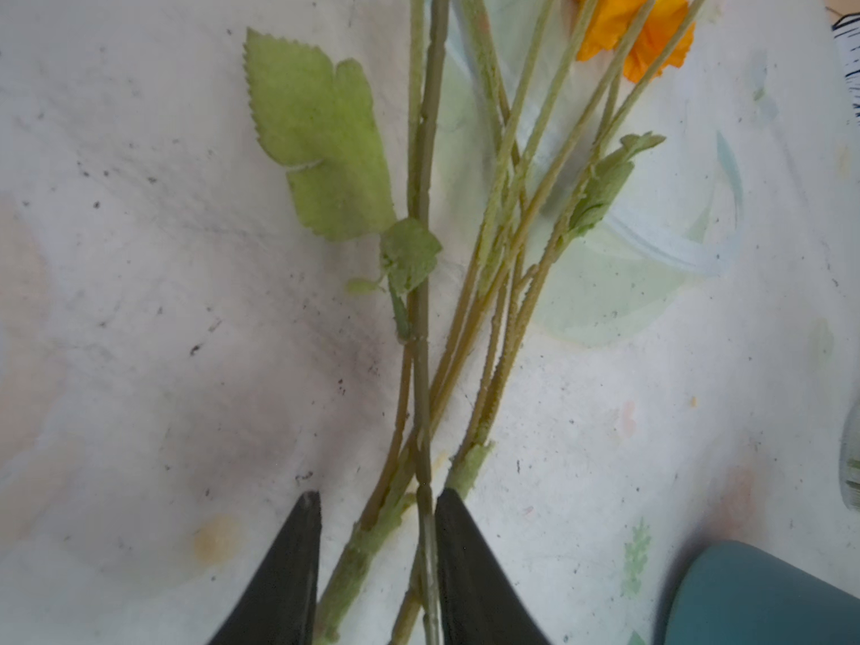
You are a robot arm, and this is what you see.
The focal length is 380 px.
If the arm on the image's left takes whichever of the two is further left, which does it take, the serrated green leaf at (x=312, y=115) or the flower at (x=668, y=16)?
the serrated green leaf

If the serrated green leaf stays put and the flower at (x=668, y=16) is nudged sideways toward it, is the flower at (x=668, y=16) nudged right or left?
left

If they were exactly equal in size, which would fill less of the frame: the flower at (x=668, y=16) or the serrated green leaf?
the flower

